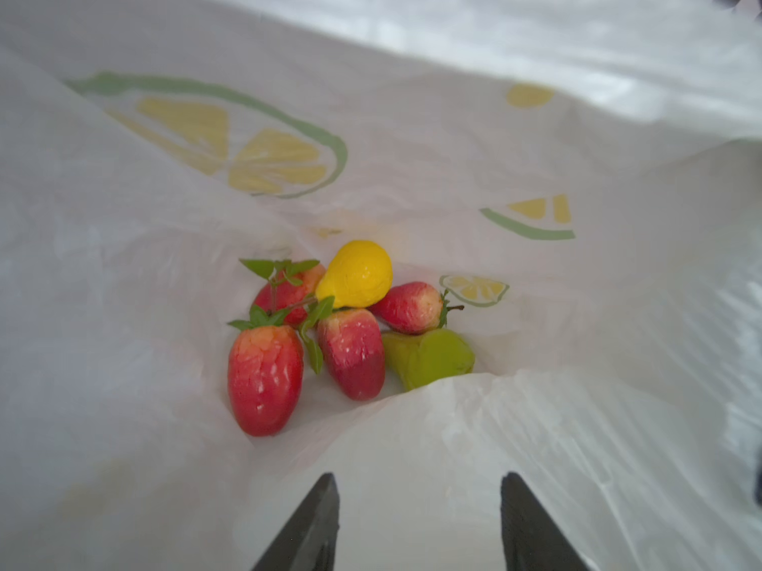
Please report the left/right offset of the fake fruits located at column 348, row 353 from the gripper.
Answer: I'd say 0.045 metres left.
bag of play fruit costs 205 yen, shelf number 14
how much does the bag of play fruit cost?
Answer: 205 yen
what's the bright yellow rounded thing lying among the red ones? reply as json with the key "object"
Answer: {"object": "lemon"}
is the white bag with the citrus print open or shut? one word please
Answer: open
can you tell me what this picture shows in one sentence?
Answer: a gripper's dark fingers reach into a white bag with a citrus slice print, where some fake-looking strawberries, a yellow lemon and a green fruit are lying.
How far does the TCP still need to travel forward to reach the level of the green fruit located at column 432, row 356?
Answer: Estimated 0.169 metres.
